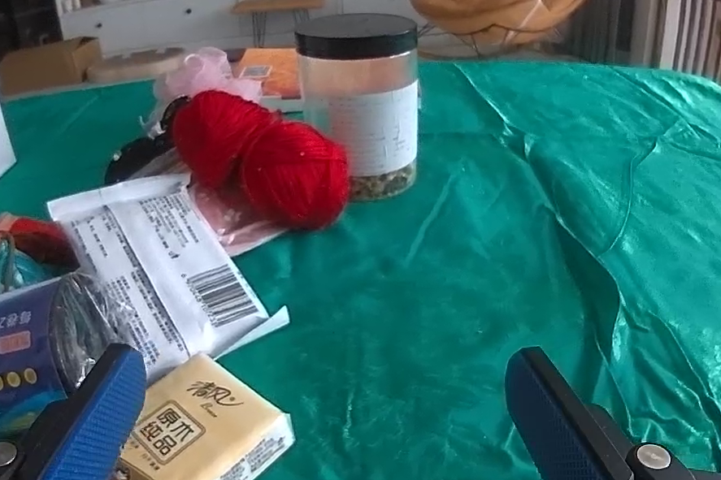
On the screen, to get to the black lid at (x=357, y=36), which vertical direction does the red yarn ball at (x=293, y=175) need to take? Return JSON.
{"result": "up"}

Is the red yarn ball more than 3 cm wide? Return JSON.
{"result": true}

